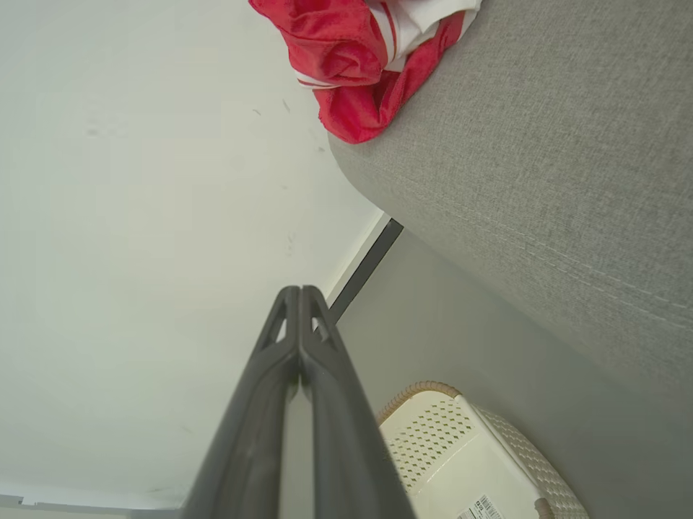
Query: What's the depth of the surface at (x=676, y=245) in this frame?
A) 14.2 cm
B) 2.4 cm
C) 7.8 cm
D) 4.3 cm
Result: A
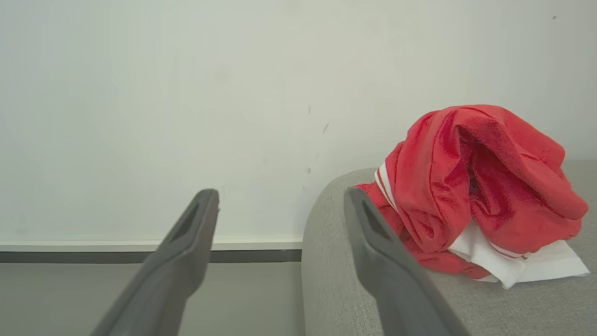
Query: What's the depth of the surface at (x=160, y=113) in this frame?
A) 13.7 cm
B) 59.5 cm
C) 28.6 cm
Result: B
